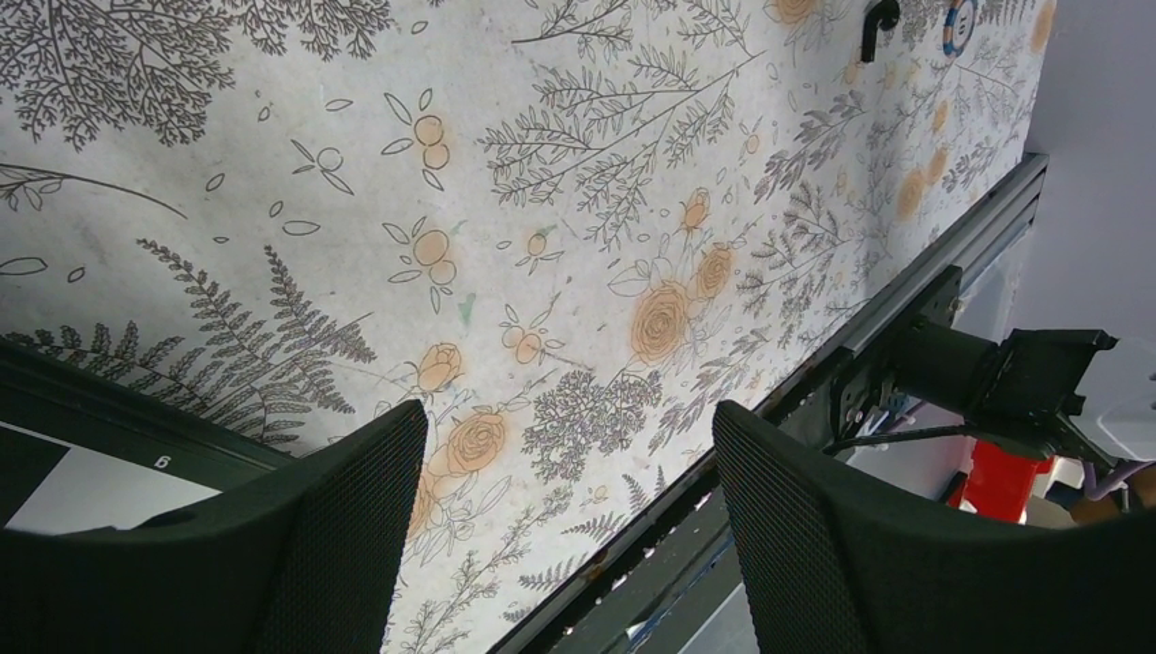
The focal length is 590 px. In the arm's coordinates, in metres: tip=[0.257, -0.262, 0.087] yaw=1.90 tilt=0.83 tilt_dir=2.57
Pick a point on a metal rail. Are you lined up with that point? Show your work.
Metal rail: at (897, 296)
Going straight down, the gripper lands at: (432, 322)
Error right in the image ≈ 0.396 m
Error up in the image ≈ -0.077 m, ignoring height (the point only appears above the landing spot because of the viewpoint)
Image right, in the arm's axes = (cos(yaw), sin(yaw)) = (cos(1.90), sin(1.90)) = (-0.323, 0.946)
Image up, in the arm's axes = (-sin(yaw), cos(yaw)) = (-0.946, -0.323)
Move = error right * image right + error up * image up = 0.396 * (-0.323, 0.946) + (-0.077) * (-0.946, -0.323) = (-0.055, 0.399) m
New position = tip + move = (0.257, -0.262) + (-0.055, 0.399) = (0.202, 0.137) m
Length of the move = sqrt((-0.055)^2 + 0.399^2) = 0.403 m
Lined up (within 0.02 m)? 0.403 >= 0.02, so no
